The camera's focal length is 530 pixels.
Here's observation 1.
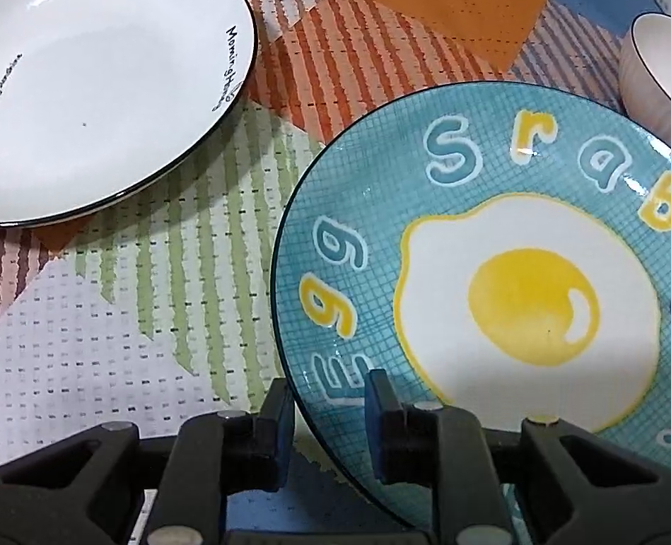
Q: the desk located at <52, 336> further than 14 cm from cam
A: yes
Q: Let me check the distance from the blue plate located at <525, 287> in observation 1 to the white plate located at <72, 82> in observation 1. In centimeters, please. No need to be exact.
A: about 25 cm
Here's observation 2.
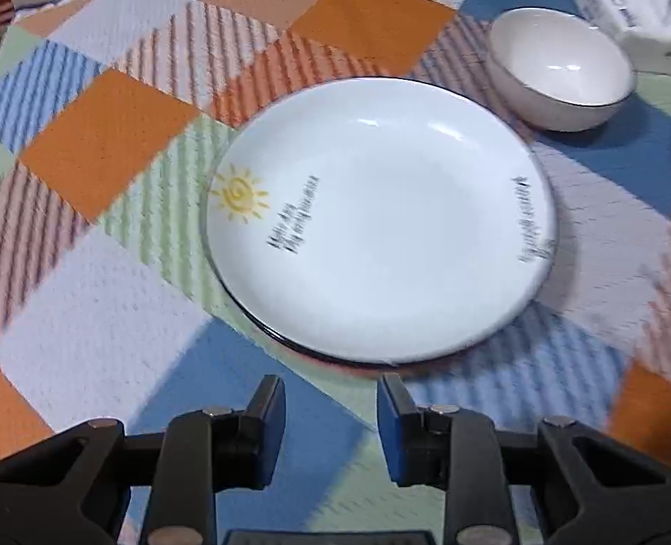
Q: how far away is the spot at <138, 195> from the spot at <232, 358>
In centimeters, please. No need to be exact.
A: about 15 cm
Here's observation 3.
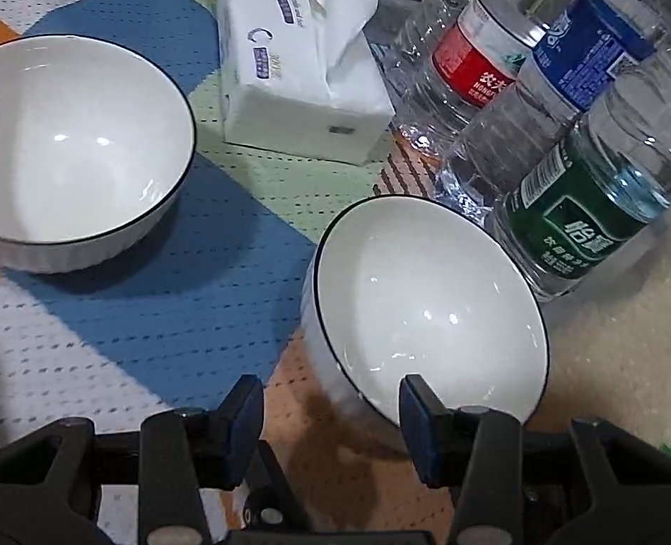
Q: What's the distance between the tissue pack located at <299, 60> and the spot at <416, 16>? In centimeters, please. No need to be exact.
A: about 14 cm
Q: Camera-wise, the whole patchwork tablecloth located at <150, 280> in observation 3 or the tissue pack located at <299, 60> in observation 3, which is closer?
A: the whole patchwork tablecloth
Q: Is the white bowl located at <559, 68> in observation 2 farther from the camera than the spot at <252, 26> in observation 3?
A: yes
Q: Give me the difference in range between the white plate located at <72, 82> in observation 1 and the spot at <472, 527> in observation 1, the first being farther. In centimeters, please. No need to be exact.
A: about 19 cm
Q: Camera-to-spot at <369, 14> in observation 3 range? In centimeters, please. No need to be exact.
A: about 29 cm
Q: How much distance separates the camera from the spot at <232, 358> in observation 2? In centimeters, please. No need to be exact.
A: about 31 cm
